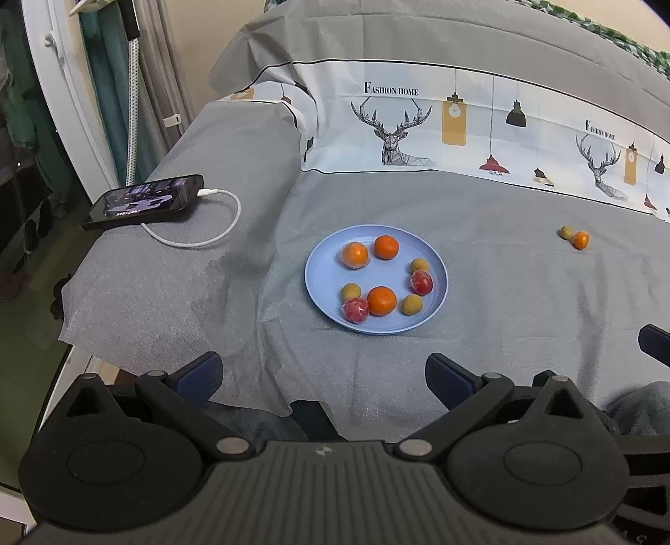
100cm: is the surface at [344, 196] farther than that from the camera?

No.

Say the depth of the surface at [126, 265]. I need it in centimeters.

It's 26.6cm away.

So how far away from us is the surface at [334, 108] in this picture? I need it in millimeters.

Around 655mm.

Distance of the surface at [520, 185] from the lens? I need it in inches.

Roughly 23.3in.

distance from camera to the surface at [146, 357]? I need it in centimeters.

It's 22.8cm away.

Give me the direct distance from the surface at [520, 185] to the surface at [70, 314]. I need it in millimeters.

823mm

